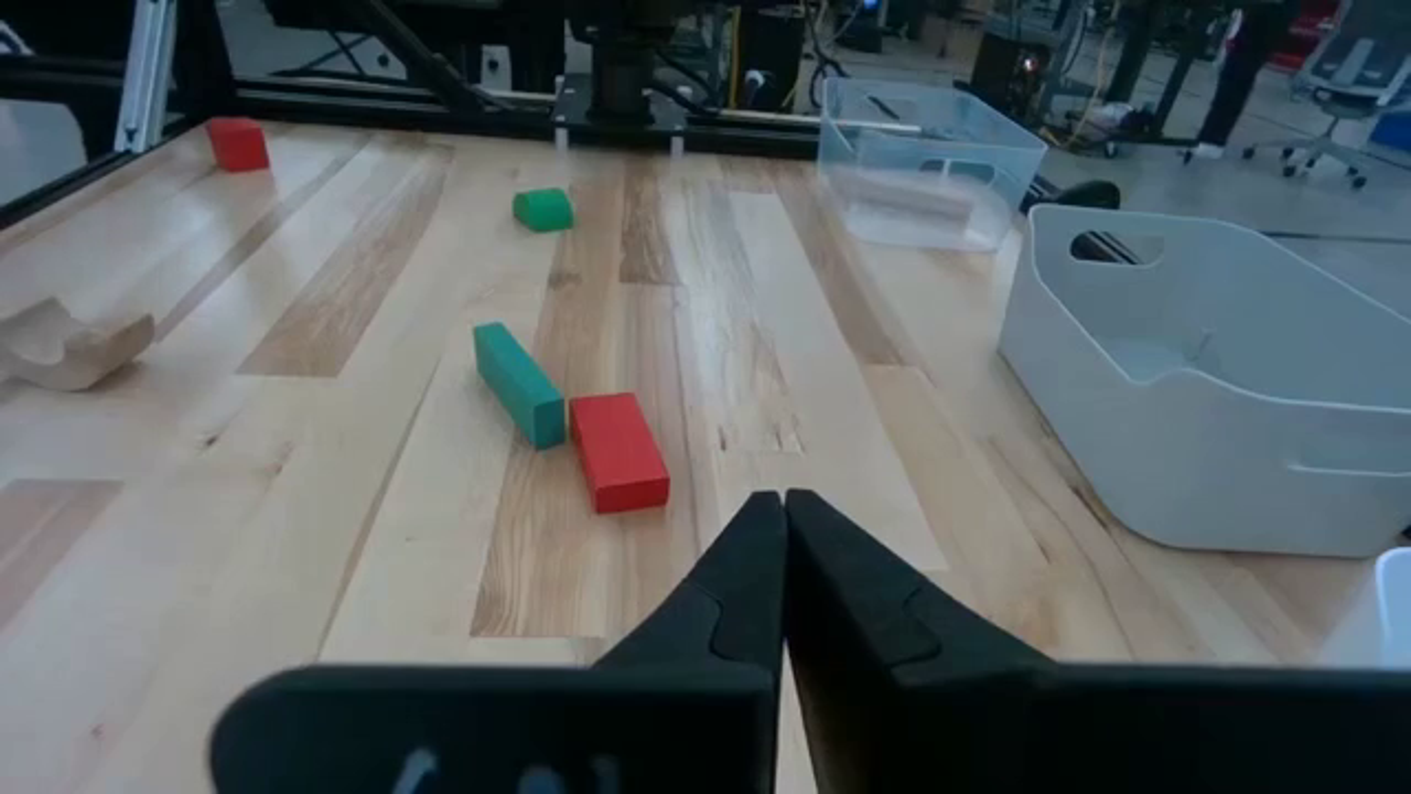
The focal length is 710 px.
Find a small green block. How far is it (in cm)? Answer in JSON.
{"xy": [541, 206], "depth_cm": 50.0}
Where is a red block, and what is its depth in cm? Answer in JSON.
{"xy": [625, 470], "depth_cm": 28.5}
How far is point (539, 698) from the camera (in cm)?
3.3
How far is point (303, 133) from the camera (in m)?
0.62
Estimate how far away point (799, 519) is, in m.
0.09
